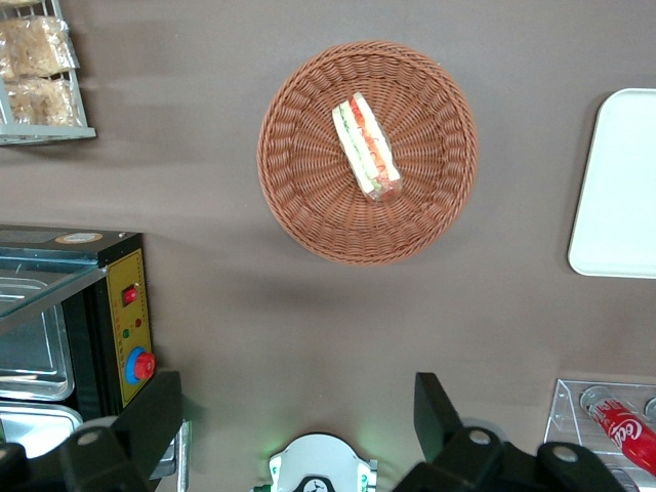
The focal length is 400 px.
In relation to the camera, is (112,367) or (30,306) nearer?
(30,306)

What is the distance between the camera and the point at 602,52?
52.9cm

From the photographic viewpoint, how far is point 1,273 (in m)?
0.498

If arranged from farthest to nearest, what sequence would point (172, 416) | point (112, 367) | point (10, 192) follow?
point (10, 192) → point (112, 367) → point (172, 416)

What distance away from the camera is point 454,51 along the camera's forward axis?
54.0 centimetres

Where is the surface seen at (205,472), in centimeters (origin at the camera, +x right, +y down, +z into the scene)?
(-24.5, 43.1, 77.1)

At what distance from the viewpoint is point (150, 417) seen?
12.2 centimetres

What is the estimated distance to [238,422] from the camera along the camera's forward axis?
0.733 m

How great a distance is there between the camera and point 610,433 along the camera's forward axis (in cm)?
60.5

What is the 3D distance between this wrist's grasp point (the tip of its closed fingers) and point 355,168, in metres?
0.365

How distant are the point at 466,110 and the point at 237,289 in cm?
43.7

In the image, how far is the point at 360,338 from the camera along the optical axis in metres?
0.669

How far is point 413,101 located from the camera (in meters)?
0.548

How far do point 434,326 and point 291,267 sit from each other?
253 millimetres

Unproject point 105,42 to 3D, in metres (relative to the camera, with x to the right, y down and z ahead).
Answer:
(-0.324, -0.299, 0.566)

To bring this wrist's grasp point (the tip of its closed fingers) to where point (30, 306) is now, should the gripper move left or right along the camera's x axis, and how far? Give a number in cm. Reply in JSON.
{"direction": "left", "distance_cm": 29.9}

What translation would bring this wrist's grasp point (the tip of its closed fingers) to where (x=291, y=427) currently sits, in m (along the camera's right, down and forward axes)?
(-0.060, 0.272, 0.565)

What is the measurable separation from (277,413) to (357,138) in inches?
19.99

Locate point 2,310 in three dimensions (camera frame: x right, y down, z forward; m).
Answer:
(-0.323, 0.058, 0.389)

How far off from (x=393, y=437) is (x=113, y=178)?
648mm

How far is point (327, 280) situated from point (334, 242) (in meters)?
0.084

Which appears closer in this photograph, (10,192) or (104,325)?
(104,325)

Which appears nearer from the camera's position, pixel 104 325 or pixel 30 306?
pixel 30 306

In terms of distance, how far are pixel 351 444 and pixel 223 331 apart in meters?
0.313

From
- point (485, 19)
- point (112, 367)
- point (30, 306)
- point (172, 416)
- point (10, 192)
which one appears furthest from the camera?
point (10, 192)

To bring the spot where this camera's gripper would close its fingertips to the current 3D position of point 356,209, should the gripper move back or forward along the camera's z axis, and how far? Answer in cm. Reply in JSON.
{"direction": "forward", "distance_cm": 43.6}

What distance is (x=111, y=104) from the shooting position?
0.589 meters
